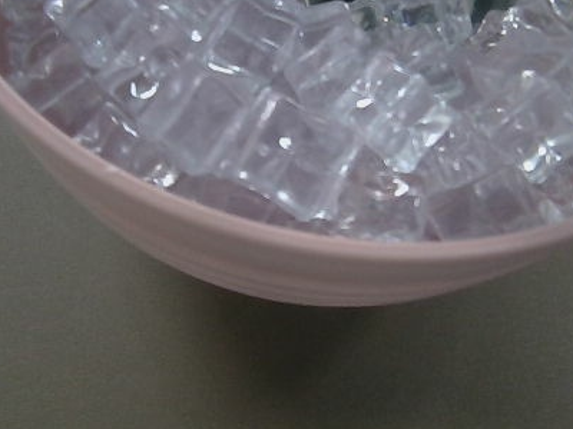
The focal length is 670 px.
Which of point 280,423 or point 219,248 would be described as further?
point 280,423

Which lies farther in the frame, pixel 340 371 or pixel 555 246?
pixel 340 371

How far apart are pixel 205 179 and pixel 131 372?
8.4 centimetres

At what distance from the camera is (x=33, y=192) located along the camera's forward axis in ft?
0.74

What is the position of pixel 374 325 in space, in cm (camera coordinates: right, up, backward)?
(2.9, -3.6, -22.1)

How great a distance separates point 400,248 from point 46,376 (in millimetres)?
133

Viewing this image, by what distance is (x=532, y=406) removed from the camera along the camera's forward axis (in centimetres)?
21.5

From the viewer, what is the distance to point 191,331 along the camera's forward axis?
0.697ft

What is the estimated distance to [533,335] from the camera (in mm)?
226

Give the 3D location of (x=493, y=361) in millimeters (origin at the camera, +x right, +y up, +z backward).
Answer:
(67, -48, -221)

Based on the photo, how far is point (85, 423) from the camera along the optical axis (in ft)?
0.64

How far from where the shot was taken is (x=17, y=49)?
168 mm

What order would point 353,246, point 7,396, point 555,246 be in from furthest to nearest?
1. point 7,396
2. point 555,246
3. point 353,246

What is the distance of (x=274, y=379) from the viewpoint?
209 millimetres

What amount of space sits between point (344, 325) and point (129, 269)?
2.86 inches

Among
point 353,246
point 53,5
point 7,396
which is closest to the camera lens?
point 353,246

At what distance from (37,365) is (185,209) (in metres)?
0.11

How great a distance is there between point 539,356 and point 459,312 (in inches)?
1.14

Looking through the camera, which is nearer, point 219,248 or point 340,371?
point 219,248

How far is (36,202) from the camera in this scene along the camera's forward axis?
8.86 inches

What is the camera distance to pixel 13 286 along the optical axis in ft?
0.69

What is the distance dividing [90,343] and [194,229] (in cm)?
9.8

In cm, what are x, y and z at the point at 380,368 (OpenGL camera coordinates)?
(3.0, -4.9, -21.5)
